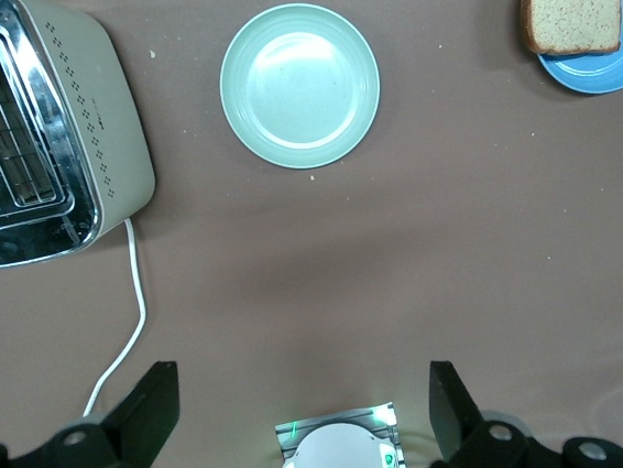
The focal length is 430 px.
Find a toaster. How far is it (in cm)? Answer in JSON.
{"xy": [58, 123], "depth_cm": 37.3}
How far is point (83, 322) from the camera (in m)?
0.616
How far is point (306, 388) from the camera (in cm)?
67.5
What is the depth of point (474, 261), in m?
0.638
